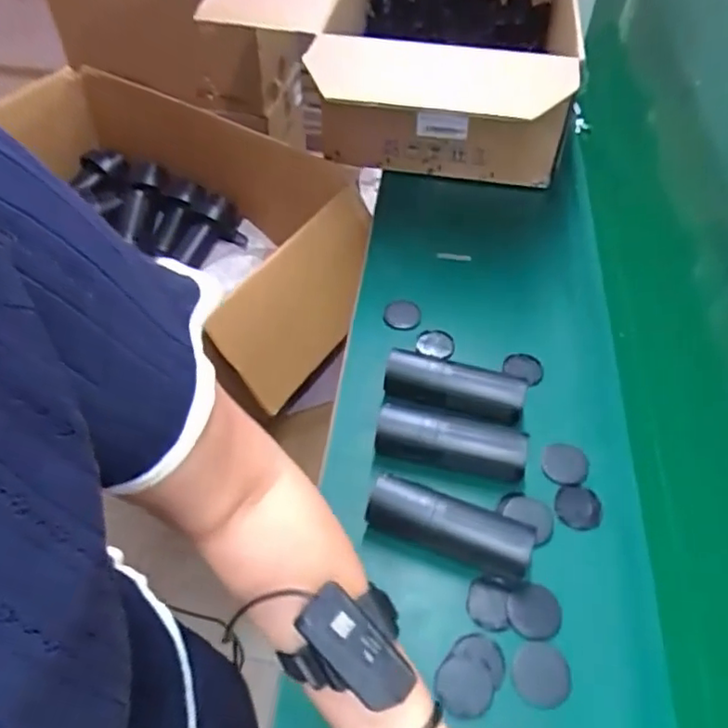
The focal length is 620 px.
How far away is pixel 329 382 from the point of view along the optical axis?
1166 mm

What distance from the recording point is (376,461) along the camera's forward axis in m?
0.702

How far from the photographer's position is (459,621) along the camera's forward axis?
0.582m

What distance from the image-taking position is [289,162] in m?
1.080

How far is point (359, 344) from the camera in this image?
1.238 m

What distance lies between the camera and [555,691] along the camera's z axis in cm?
54.7

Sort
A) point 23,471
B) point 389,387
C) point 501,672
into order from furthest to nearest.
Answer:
point 389,387
point 501,672
point 23,471

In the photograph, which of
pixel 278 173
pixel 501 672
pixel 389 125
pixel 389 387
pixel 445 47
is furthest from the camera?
pixel 278 173

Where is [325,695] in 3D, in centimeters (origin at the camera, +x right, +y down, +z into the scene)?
(-2.4, 20.7, 38.5)

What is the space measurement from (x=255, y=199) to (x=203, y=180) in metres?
0.122

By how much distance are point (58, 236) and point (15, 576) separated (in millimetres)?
111

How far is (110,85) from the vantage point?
1.191 metres

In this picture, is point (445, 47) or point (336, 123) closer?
point (445, 47)

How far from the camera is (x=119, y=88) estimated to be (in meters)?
1.201

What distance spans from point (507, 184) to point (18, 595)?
3.261 ft

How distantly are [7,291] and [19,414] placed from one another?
39 millimetres

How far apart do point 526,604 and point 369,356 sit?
2.325 ft

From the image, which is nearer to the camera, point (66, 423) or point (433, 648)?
point (66, 423)

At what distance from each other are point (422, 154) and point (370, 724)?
0.868 meters

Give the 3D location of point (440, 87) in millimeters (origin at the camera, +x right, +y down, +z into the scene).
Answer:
(118, -424, 947)

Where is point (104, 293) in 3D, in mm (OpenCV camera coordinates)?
(-98, -26, 232)

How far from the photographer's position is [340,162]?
3.520 ft

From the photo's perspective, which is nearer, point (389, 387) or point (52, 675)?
point (52, 675)
